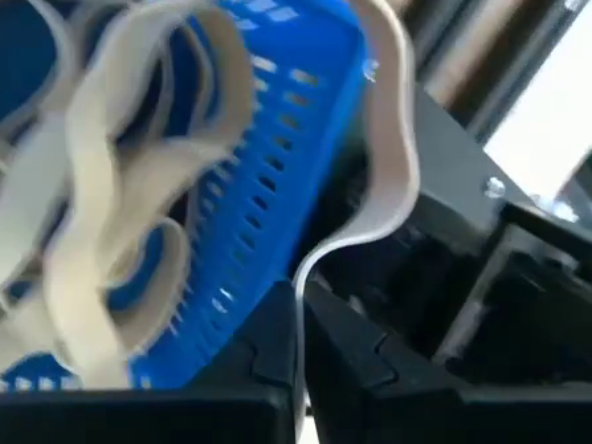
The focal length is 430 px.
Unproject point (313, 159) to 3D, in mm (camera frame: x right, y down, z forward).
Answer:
(5, -19, 134)

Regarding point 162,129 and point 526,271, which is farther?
point 162,129

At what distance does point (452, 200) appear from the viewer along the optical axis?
0.218 m

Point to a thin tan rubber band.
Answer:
(374, 220)

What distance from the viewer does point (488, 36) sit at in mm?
211

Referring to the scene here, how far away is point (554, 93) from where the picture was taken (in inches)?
10.26

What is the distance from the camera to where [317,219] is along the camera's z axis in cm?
15.7

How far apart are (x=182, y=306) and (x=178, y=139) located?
0.241 feet

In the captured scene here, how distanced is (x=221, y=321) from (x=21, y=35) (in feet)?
0.385

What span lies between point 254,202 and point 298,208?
0.020m

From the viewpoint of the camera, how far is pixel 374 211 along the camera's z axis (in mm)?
151

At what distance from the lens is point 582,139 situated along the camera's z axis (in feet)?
0.974

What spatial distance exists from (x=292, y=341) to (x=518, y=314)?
46mm

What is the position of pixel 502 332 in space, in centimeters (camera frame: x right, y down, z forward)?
(4.1, 2.2, 8.9)

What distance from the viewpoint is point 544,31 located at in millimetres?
206

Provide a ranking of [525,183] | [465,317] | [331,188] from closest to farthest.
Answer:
[465,317]
[331,188]
[525,183]

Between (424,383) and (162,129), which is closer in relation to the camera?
(424,383)

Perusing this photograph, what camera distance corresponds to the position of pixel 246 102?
5.72 inches
